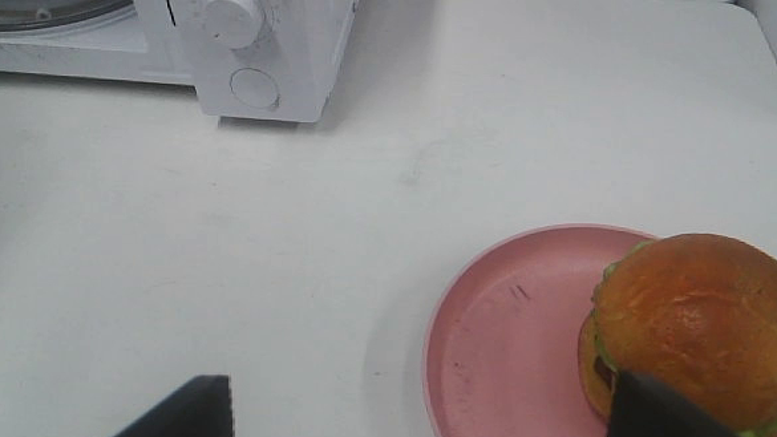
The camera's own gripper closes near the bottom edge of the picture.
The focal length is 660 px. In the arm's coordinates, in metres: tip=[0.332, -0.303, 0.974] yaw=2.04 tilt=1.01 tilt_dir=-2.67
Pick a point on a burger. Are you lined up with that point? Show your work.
Burger: at (705, 323)
Spot straight below the gripper: below the picture
Offset right in the picture ~ 0.119 m
Offset up in the picture ~ 0.090 m
Picture right, in the arm's axes = (cos(yaw), sin(yaw)) = (cos(2.04), sin(2.04)) = (-0.452, 0.892)
Picture up, in the arm's axes = (-sin(yaw), cos(yaw)) = (-0.892, -0.452)
Move = offset right * picture right + offset up * picture up = 0.119 * (-0.452, 0.892) + 0.090 * (-0.892, -0.452) = (-0.134, 0.065) m
New position = tip + move = (0.332, -0.303) + (-0.134, 0.065) = (0.198, -0.238) m
Length of the move = sqrt((-0.134)**2 + 0.065**2) = 0.149 m
Lined up (within 0.02 m)? 0.149 >= 0.02, so no
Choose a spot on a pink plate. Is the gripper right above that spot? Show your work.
Pink plate: at (506, 383)
Spot straight below the gripper: below the picture
Offset right in the picture ~ 0.059 m
Offset up in the picture ~ 0.124 m
Picture right, in the arm's axes = (cos(yaw), sin(yaw)) = (cos(2.04), sin(2.04)) = (-0.452, 0.892)
Picture up, in the arm's axes = (-sin(yaw), cos(yaw)) = (-0.892, -0.452)
Move = offset right * picture right + offset up * picture up = 0.059 * (-0.452, 0.892) + 0.124 * (-0.892, -0.452) = (-0.137, -0.003) m
New position = tip + move = (0.332, -0.303) + (-0.137, -0.003) = (0.195, -0.306) m
Length of the move = sqrt((-0.137)**2 + (-0.003)**2) = 0.137 m
Lined up (within 0.02 m)? 0.137 >= 0.02, so no
